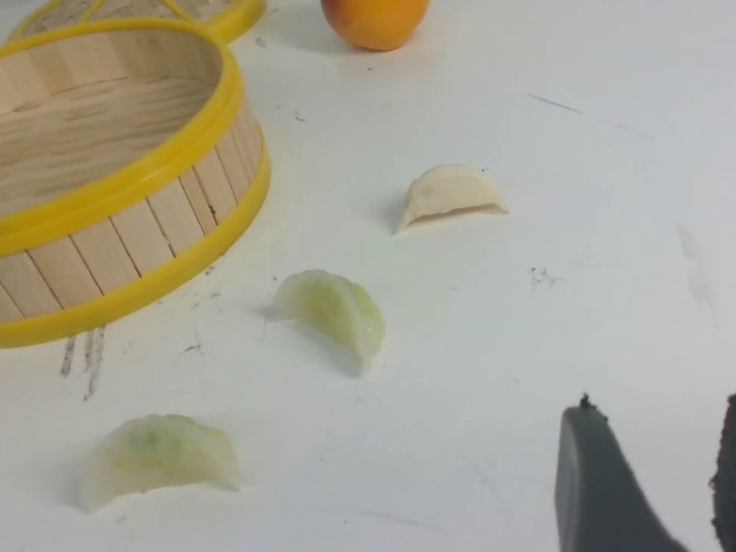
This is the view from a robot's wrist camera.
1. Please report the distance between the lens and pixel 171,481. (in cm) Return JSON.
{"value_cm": 26}
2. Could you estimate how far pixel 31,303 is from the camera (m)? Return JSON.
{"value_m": 0.33}
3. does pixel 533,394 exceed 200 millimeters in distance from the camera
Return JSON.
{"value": true}
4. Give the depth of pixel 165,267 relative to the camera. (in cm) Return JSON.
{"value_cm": 35}
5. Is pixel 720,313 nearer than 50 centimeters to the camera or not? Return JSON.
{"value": true}
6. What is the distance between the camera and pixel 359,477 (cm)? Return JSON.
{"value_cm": 25}
